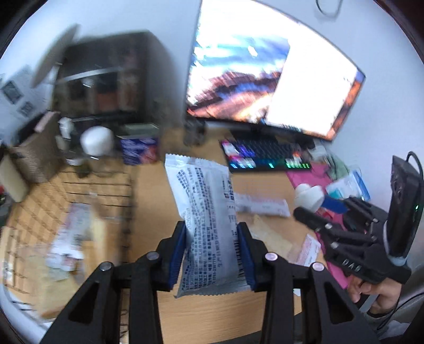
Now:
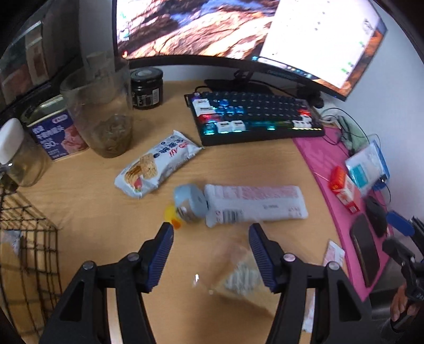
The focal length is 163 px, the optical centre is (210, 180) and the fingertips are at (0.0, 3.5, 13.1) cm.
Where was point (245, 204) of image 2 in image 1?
[252, 204]
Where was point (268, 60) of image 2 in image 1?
[271, 123]
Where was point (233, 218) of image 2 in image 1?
[245, 210]
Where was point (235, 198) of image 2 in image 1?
[246, 200]
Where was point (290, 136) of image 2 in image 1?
[285, 170]
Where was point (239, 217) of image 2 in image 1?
[248, 209]
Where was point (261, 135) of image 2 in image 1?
[264, 169]
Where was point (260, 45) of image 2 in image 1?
[265, 113]
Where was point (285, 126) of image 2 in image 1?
[281, 165]
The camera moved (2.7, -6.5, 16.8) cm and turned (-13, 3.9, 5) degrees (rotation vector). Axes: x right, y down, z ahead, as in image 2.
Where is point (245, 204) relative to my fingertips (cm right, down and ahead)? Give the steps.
In image 1: (252, 204)
Lens distortion: small
Corrected for the turn = (252, 204) rotated by (13, -3.9, -5) degrees = (240, 164)
Disparity in y = 164 - 204 = -40 px
Pixels from centre = 164 - 180 = -16 px
Depth = (focal length * move down - pixels from centre * move ahead) / disparity = (163 * (-6.5) - (-16) * 16.8) / (-40) = (-1059.5 - (-268.8)) / (-40) = -790.7 / (-40) = 19.8 cm
Right of the camera: about 4.4 cm
Down from the camera: about 3.0 cm
From the fingertips = (right, down, depth) - fingertips = (4.4, 3.0, 19.8) - (0.0, 3.5, 13.1) = (4.4, -0.5, 6.7) cm
If I closed now, would that point be between the fingertips? no
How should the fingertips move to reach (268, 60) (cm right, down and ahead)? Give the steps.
In image 1: (271, 123)
Lens distortion: too large to triangulate
Depth by eye: about 20.4 cm
Right of the camera: about 9.7 cm
Down from the camera: about -19.9 cm
From the fingertips = (right, down, depth) - fingertips = (9.7, -19.9, 20.4) - (0.0, 3.5, 13.1) = (9.7, -23.4, 7.3) cm
If I closed now, would that point be between the fingertips? no
